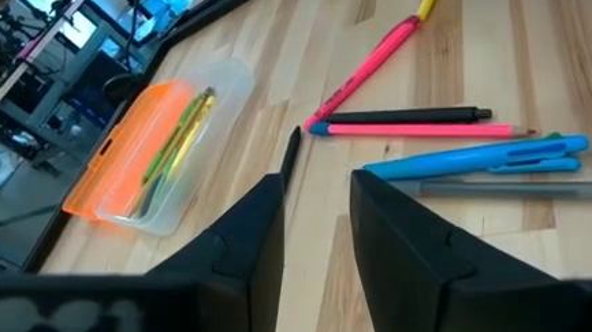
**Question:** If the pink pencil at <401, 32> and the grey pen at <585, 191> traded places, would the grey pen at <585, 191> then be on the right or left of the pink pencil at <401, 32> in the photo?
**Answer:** left

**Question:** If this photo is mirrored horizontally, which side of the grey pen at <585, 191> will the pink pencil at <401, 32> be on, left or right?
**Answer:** right

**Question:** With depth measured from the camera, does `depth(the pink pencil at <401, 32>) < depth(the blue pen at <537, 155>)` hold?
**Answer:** no

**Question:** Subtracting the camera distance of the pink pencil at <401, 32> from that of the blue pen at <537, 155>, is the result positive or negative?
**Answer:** negative

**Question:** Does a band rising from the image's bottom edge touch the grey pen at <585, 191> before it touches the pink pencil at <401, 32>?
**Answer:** yes

